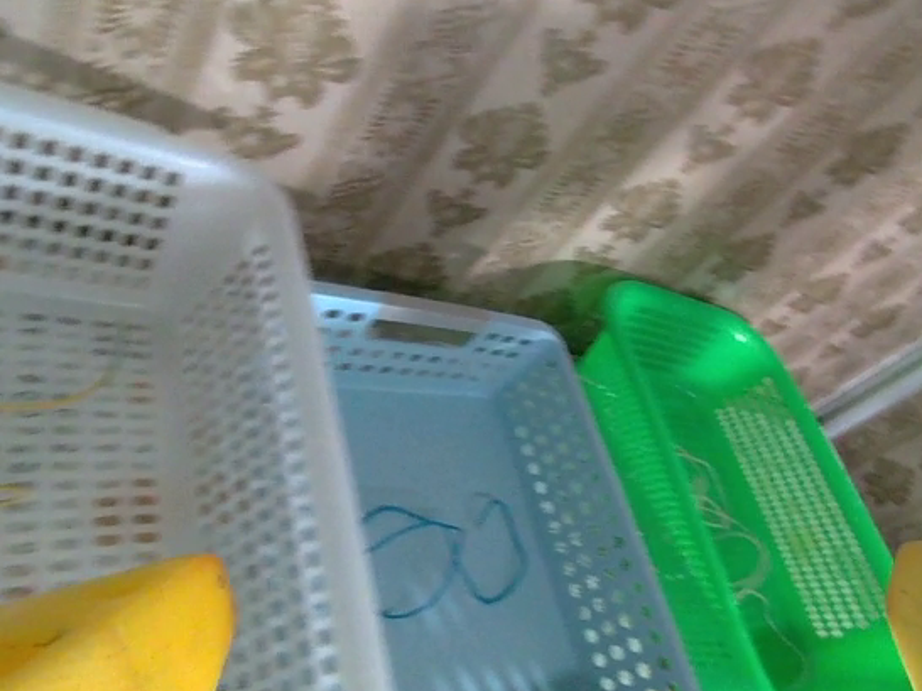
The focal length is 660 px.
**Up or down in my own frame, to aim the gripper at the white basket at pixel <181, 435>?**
down

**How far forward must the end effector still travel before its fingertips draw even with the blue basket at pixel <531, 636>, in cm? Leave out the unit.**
22.5

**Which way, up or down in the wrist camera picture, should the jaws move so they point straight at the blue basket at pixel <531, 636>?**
down

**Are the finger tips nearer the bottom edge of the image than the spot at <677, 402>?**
yes

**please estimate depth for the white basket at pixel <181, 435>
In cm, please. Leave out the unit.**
34.7

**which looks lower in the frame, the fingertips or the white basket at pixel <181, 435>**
the fingertips

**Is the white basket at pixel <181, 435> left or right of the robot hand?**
left

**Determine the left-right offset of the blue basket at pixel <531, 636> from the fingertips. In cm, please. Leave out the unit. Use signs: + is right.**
-1.2

